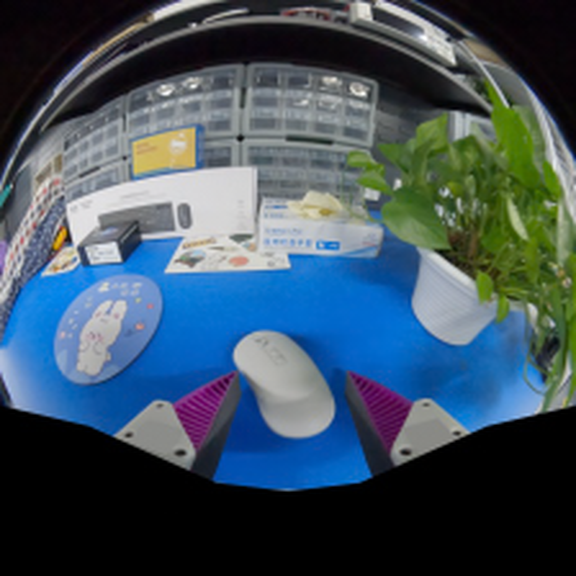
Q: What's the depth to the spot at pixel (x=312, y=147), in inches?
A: around 15.8 in
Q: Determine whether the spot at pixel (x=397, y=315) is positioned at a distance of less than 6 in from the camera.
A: no
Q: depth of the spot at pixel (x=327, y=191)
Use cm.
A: around 46.7 cm
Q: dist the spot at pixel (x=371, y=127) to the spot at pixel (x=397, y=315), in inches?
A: around 15.6 in
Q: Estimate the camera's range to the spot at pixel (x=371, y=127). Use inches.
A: around 14.6 in
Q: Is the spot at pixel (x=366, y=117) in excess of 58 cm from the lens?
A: no
